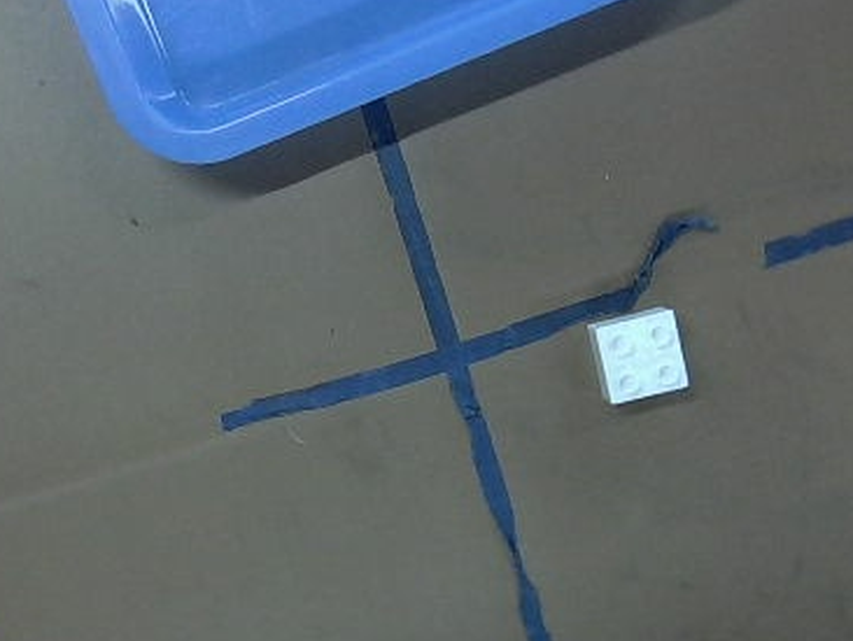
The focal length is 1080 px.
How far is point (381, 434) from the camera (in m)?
0.462
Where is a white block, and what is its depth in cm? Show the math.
Location: (639, 350)
Edges: (598, 365), (679, 346)
Apparent size = sqrt((679 - 598)**2 + (365 - 346)**2) = 83 px
Real size ~ 3.3 cm
Depth = focal length * real size / apparent size = 1080 * 3.3 / 83 = 42.9 cm
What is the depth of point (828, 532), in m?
0.460
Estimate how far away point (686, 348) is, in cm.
45.3
